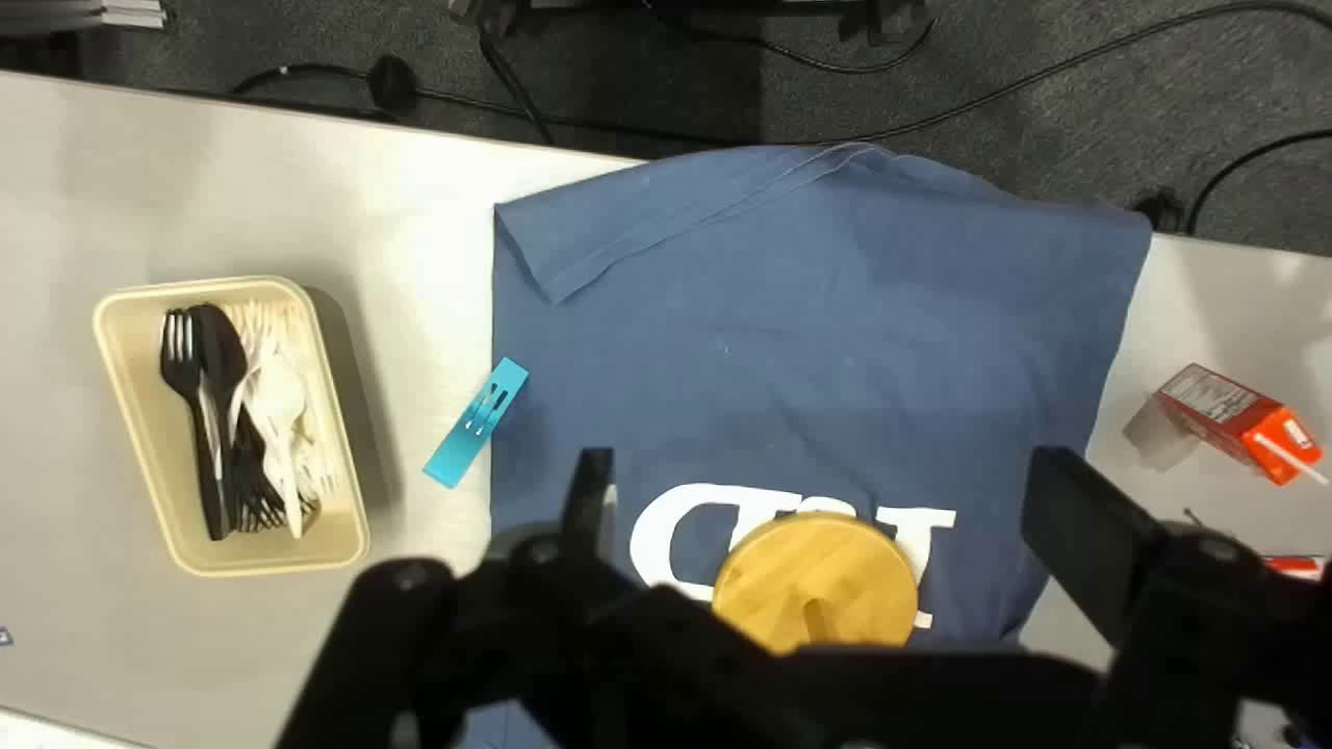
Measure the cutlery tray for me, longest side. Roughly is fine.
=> In the real world, the longest dimension of the cutlery tray is about 23 centimeters.
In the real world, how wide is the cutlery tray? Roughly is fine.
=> Side to side, the width of the cutlery tray is about 16 centimeters.
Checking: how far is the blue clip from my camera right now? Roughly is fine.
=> Looking through the camera, the blue clip is about 50 centimeters away.
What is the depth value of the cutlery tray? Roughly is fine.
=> The camera depth at the cutlery tray is 59 centimeters.
